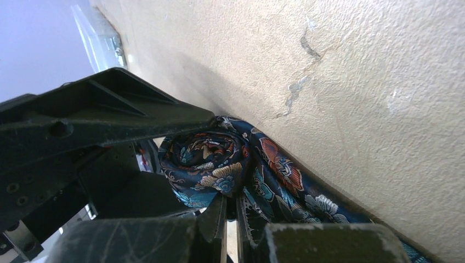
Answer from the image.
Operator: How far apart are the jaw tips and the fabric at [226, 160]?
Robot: ~1.1 inches
